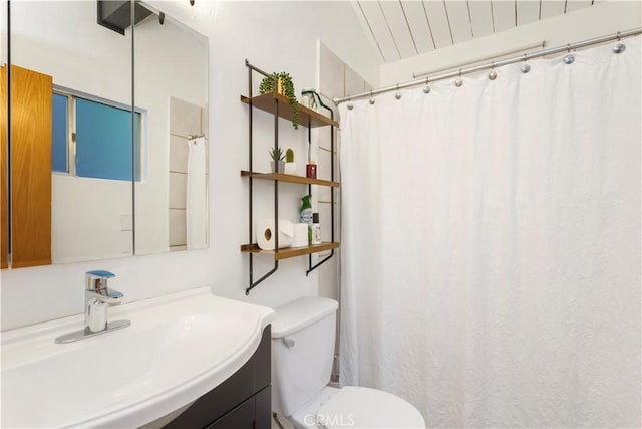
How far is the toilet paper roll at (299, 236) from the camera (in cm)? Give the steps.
Endpoints: (299, 223), (299, 247)
Physical size ≈ 10.8 cm
Size in pixels = 247 − 223 = 24 px
Focal length ≈ 330 px
Depth = focal length × physical size ÷ size in pixels = 330 × 10.8 ÷ 24 = 148.5 cm
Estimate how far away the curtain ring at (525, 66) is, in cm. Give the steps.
Endpoints: (525, 54), (525, 73)
Physical size ≈ 8.3 cm
Size in pixels = 73 − 54 = 19 px
Depth = focal length × physical size ÷ size in pixels = 330 × 8.3 ÷ 19 = 144.2 cm
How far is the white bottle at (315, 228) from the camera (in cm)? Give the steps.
Endpoints: (314, 212), (315, 244)
Physical size ≈ 15.4 cm
Size in pixels = √((315 − 314)² + (244 − 212)²) = 32 px
Depth = focal length × physical size ÷ size in pixels = 330 × 15.4 ÷ 32 = 158.8 cm
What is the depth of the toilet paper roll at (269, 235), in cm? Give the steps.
Endpoints: (256, 234), (293, 234)
Physical size ≈ 14.6 cm
Size in pixels = 293 − 256 = 37 px
Depth = focal length × physical size ÷ size in pixels = 330 × 14.6 ÷ 37 = 130.2 cm
